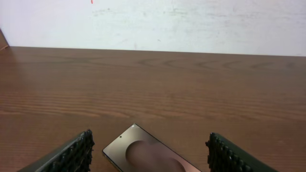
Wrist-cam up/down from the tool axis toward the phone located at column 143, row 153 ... Down
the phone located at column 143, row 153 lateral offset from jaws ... 1.6 cm to the left
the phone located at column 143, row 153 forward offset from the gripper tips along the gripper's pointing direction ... 10.5 cm
